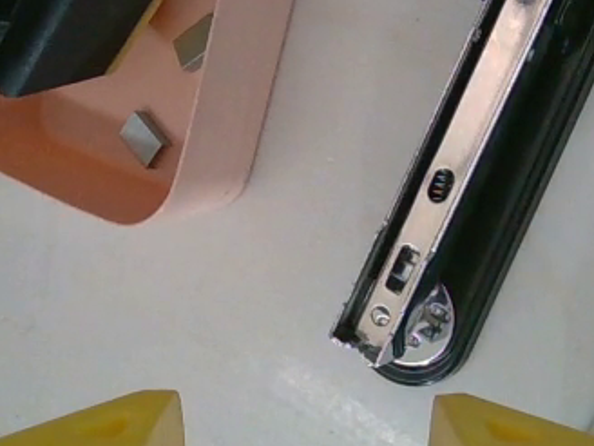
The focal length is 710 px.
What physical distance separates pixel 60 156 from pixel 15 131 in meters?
0.025

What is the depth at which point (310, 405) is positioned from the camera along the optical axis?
0.233 m

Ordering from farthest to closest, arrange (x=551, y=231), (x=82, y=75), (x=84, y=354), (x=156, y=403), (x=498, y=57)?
(x=84, y=354), (x=82, y=75), (x=551, y=231), (x=498, y=57), (x=156, y=403)

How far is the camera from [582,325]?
0.187 meters

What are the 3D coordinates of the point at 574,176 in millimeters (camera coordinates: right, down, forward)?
(73, -12, 186)

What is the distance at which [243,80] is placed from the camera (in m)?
0.217

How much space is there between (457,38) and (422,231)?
6.2 centimetres

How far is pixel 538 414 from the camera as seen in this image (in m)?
0.194

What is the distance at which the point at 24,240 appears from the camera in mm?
312

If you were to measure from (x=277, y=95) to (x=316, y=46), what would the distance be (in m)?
0.021

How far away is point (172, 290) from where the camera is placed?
26.5cm

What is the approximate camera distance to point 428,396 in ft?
0.691

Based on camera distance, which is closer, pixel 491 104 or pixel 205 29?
pixel 491 104

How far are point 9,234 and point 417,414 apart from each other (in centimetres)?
20.1

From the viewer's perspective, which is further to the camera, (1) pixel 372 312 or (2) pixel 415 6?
(2) pixel 415 6

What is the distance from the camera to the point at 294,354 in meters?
0.236

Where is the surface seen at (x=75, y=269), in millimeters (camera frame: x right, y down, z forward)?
(-91, 19, 293)

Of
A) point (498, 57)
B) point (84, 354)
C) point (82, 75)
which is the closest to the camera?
point (498, 57)

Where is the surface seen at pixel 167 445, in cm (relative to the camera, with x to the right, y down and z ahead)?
(-1.5, 2.6, 8.7)

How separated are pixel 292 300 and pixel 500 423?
0.510 ft

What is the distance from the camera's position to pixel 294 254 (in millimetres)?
235

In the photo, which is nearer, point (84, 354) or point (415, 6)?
point (415, 6)

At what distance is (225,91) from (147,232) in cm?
8.3
